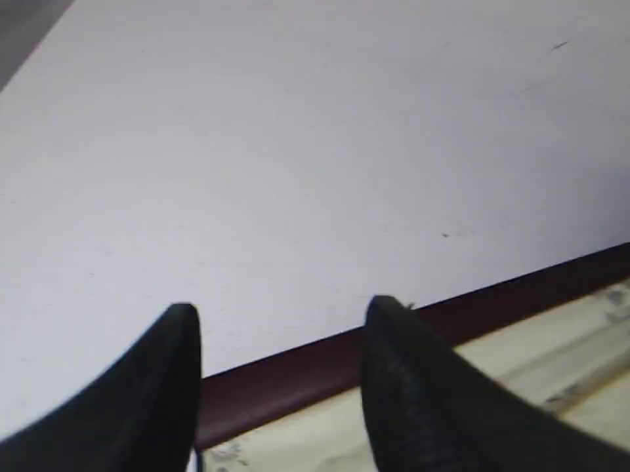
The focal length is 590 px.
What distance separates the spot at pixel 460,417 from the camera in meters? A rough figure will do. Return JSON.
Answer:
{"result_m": 0.08}
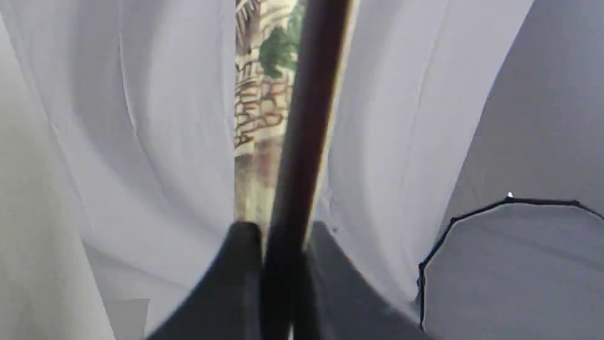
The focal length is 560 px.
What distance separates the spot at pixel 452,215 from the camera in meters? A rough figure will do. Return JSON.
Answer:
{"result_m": 2.53}
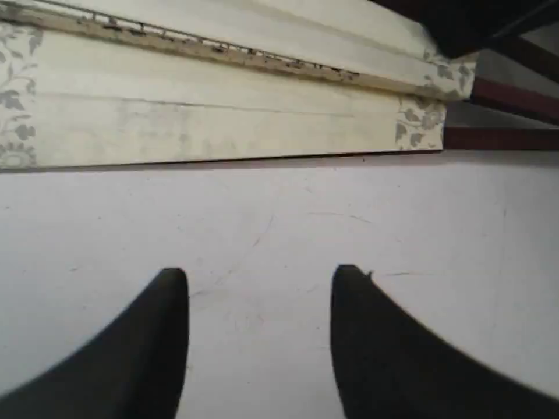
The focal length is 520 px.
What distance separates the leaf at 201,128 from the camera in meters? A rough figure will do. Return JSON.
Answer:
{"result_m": 0.22}
